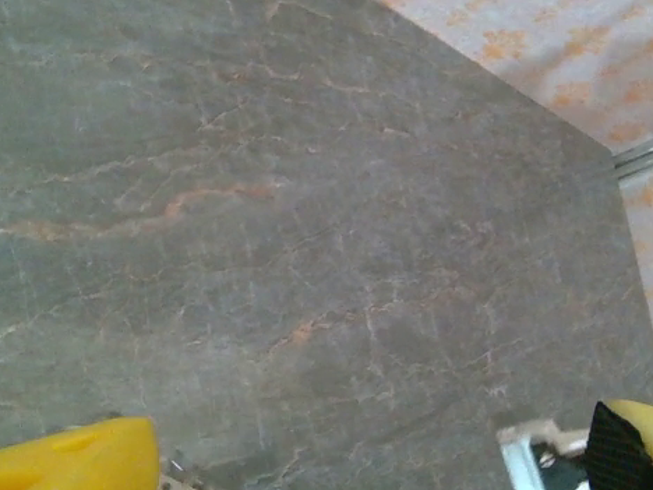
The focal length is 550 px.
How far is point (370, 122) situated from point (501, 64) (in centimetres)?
25.3

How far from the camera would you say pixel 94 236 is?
30.3cm

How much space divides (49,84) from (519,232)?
44.5 cm

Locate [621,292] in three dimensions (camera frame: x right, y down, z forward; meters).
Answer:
(0.375, 0.061, 0.672)

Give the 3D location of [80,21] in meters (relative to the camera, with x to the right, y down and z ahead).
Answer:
(-0.148, -0.135, 0.335)

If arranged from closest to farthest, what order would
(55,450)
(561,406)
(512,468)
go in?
(55,450), (512,468), (561,406)

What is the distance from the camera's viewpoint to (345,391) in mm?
371

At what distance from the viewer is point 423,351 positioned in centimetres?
42.7

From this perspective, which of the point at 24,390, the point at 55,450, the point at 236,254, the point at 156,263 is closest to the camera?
the point at 55,450

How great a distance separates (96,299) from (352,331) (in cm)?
17.1

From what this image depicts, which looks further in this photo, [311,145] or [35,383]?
[311,145]

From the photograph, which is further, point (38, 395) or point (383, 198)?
point (383, 198)

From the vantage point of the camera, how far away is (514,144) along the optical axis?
614 mm

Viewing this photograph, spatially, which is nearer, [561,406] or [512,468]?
[512,468]

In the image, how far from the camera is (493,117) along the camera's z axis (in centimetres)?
60.4

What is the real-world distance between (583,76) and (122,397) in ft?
2.03

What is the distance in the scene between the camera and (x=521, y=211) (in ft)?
1.91

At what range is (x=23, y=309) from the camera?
0.895 ft

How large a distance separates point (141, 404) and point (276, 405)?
0.08 meters

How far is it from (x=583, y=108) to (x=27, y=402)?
2.292ft

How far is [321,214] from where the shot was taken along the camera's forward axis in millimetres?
406

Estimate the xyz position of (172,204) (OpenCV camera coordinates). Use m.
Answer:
(-0.092, -0.025, 0.336)

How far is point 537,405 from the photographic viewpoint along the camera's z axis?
1.621ft
